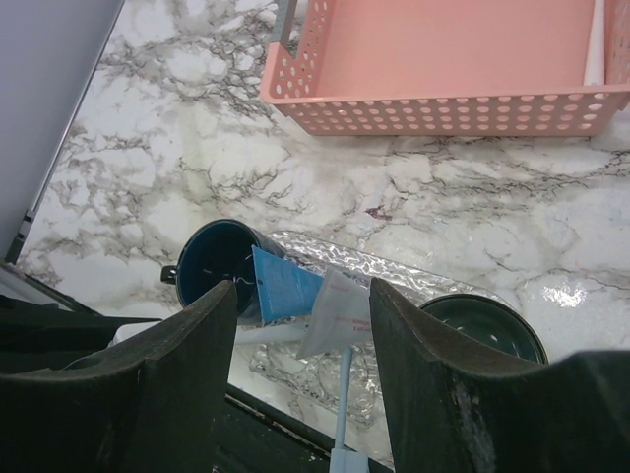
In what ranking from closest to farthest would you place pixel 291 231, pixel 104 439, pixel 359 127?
1. pixel 104 439
2. pixel 359 127
3. pixel 291 231

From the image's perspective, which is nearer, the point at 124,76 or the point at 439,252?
the point at 439,252

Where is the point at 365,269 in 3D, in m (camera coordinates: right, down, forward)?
(0.045, 0.029, 0.365)

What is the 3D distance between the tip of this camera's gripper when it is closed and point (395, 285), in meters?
0.218

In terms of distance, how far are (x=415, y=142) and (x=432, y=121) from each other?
0.039 meters

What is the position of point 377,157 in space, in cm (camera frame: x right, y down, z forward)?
(6.0, -8.2, 38.7)

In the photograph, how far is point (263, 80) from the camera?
1.168 feet

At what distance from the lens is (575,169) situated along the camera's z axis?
316mm

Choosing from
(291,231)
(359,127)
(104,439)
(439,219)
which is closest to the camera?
(104,439)

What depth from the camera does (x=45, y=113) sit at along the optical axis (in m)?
0.622

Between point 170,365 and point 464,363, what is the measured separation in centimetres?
6.1

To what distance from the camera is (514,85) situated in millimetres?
348

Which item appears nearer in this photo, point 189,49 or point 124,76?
point 189,49

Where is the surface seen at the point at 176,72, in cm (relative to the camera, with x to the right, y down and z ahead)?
(-19.7, -23.2, 53.3)

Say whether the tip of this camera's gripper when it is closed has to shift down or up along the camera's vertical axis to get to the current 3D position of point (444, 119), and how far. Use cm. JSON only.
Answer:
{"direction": "up", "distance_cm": 12.2}

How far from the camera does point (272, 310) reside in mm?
227

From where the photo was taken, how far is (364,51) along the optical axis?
41.8 cm

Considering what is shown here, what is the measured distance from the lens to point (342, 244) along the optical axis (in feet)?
1.249

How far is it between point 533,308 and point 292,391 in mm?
224

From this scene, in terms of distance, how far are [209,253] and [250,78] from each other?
24.3cm

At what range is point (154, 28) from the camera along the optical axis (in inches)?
22.68

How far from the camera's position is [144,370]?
0.072 meters

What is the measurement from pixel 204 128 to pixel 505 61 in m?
0.346

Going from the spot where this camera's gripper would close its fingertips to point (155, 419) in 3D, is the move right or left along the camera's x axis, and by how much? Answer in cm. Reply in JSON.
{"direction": "left", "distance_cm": 2.6}

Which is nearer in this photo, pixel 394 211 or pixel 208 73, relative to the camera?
pixel 394 211

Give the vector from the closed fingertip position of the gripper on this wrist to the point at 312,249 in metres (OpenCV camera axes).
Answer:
(0.000, -0.009, 0.242)

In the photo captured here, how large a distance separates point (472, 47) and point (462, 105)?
11.4cm
